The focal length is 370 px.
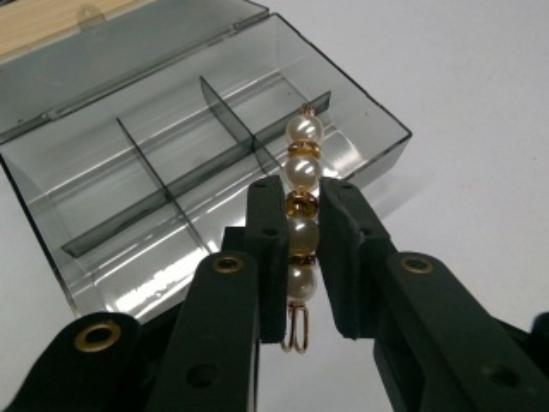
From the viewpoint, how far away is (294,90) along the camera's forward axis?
0.263 meters

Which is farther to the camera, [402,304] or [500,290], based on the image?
[500,290]

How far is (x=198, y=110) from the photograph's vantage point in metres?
0.255

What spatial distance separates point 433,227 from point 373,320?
15.7 cm

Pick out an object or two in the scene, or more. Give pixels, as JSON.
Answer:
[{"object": "smoky clear plastic organiser box", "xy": [168, 163]}]

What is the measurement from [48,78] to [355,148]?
22.2 cm

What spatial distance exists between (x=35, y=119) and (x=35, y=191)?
0.131 feet

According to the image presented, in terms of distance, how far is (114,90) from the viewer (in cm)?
21.3

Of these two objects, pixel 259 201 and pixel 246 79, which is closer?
pixel 259 201

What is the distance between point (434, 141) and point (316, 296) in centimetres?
13.3

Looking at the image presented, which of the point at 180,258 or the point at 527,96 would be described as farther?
the point at 527,96

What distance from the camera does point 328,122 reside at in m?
0.251

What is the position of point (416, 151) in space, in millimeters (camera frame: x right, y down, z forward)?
(93, -36, 244)

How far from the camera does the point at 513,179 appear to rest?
0.775 feet

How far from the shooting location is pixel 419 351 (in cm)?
6.0

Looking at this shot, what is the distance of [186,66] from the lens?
230 mm

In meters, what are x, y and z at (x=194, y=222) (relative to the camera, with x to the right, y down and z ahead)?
(-0.047, 0.010, 0.218)

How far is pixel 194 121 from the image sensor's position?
0.832 ft
